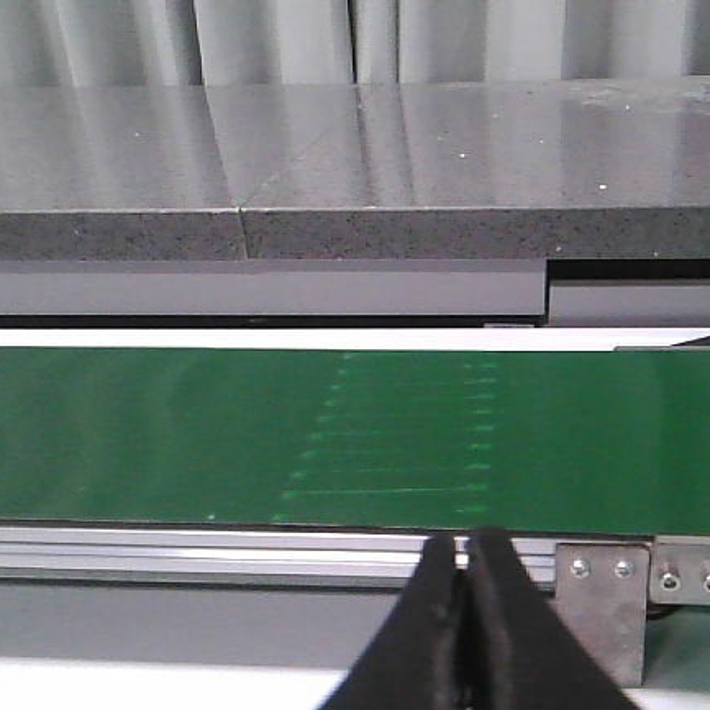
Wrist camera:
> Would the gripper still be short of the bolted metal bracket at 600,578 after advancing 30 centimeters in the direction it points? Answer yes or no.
no
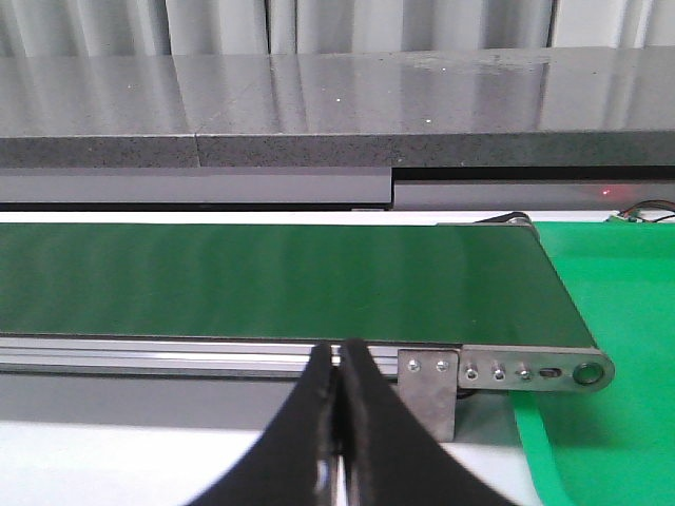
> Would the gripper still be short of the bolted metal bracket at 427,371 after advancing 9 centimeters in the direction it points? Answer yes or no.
yes
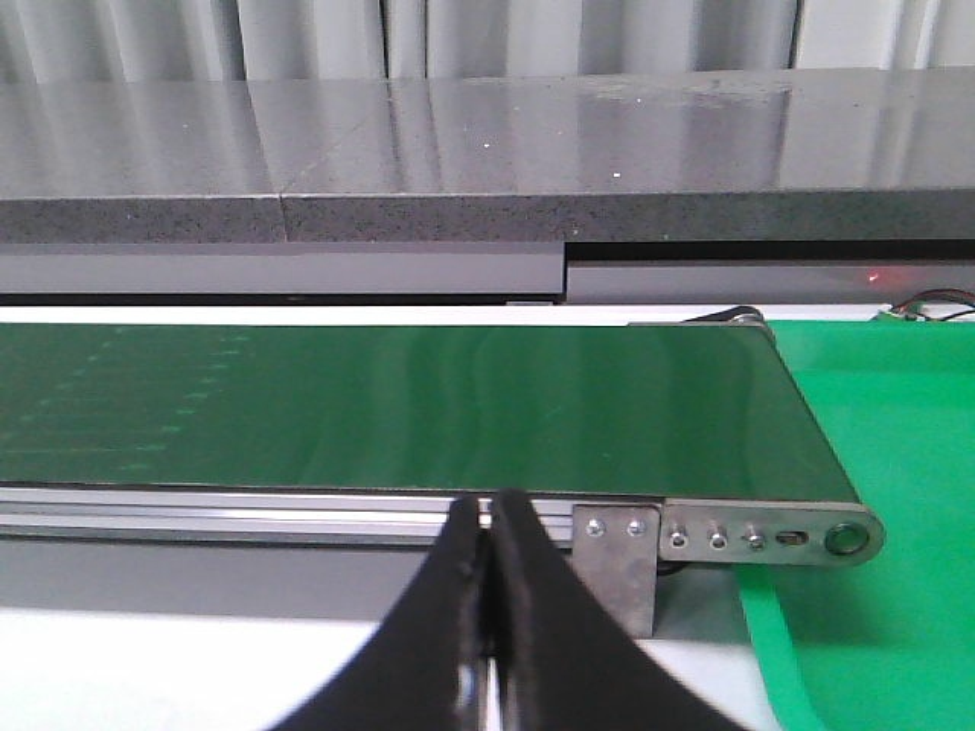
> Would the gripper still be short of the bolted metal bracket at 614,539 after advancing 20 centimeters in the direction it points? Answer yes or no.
no
